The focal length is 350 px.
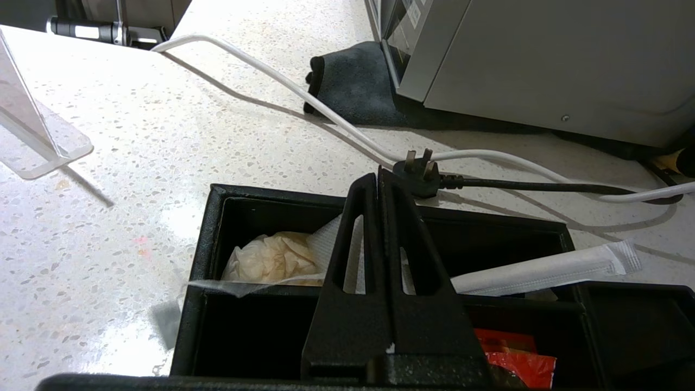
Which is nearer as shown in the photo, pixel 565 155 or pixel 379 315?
pixel 379 315

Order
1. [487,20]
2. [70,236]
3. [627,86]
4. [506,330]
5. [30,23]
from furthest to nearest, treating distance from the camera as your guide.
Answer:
1. [30,23]
2. [627,86]
3. [487,20]
4. [70,236]
5. [506,330]

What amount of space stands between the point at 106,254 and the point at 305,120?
179 millimetres

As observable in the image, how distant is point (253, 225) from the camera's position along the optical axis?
140 millimetres

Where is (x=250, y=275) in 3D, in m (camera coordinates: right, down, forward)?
(-0.034, 0.028, 0.124)

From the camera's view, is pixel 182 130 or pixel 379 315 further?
pixel 182 130

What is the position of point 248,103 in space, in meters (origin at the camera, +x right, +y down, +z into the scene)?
(-0.084, -0.082, 0.305)

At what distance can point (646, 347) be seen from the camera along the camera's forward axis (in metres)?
0.229

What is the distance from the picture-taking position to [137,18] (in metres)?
1.194

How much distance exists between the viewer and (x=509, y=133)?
357mm

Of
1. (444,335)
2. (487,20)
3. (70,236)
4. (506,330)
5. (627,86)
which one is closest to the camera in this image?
(444,335)

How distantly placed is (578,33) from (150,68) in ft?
1.191

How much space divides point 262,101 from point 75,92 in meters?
0.144

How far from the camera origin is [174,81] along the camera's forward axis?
30.5 cm

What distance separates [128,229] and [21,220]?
5.7 centimetres

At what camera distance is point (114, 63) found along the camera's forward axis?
0.305 m

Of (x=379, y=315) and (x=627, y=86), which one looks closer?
(x=379, y=315)

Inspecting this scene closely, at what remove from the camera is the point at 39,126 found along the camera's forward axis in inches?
8.50

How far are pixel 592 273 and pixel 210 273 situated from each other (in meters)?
0.152

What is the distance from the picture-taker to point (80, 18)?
0.963 meters

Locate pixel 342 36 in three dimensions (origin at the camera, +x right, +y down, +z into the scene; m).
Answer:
(-0.002, -0.198, 0.427)

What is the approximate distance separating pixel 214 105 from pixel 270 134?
0.057m

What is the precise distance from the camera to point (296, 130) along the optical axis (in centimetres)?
29.6
